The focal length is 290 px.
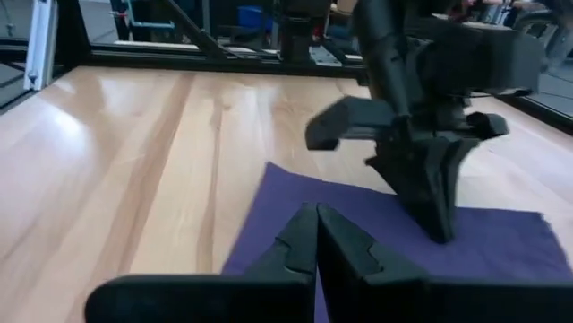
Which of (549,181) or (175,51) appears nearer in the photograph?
(549,181)

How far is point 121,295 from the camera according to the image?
0.116 ft

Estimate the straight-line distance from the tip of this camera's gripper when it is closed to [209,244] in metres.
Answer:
0.112

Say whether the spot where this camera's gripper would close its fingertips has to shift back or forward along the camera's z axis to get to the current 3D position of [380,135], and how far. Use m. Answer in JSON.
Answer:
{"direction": "forward", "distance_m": 0.100}

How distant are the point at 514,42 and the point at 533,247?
155mm

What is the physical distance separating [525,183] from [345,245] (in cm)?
32.7

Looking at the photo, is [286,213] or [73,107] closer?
[286,213]

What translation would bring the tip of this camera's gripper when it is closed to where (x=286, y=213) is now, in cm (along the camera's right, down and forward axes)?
(-1.2, 2.1, 11.8)

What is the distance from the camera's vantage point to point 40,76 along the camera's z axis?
0.370 metres

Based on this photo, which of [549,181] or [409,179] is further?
[549,181]

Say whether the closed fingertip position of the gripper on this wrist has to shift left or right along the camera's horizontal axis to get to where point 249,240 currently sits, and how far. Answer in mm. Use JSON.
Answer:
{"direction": "left", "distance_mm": 37}

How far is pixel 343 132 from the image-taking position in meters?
0.179

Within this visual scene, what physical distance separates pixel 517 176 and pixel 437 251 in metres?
0.179

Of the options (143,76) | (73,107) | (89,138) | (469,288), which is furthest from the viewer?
(143,76)

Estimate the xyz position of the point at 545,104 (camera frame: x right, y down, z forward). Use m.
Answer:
(0.409, -0.091, 0.456)

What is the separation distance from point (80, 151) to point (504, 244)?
36.9 centimetres

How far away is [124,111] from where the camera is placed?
342 millimetres

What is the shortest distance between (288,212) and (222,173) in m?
0.074

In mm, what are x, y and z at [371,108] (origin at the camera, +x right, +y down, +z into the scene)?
(56, -36, 195)

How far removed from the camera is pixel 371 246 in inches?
2.79

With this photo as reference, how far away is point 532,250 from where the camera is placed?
0.716ft

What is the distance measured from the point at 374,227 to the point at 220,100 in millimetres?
272

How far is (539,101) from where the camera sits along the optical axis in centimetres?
46.2

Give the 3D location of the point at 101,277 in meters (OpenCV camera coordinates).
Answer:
(-0.107, 0.067, 0.167)

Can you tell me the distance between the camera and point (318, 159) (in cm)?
29.7

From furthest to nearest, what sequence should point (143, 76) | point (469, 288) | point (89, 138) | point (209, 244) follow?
point (143, 76) > point (89, 138) > point (209, 244) > point (469, 288)

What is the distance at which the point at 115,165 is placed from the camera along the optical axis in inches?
10.07
